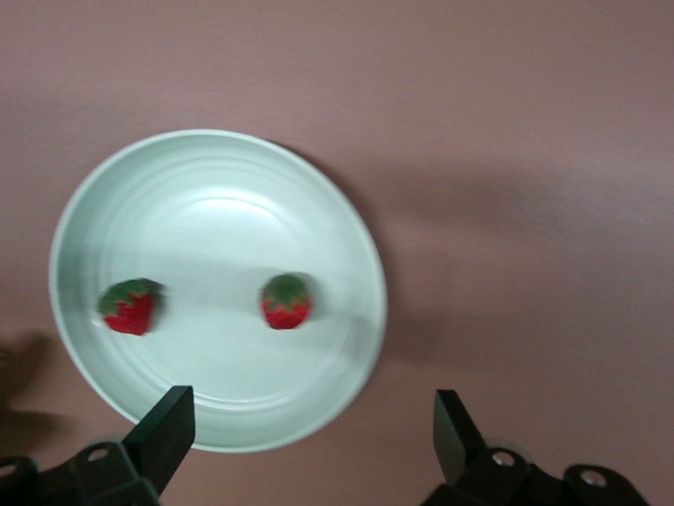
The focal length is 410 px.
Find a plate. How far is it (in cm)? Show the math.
Pixel: (211, 211)
Edge pixels: (59, 224), (377, 354)
Size in pixels = sqrt((377 - 59)^2 + (354 - 224)^2) = 344 px
Physical size: about 19.9 cm
Distance = focal length * physical size / size in pixels = 410 * 19.9 / 344 = 23.7 cm
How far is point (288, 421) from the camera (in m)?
0.260
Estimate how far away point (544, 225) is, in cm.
24.2
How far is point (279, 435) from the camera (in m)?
0.258
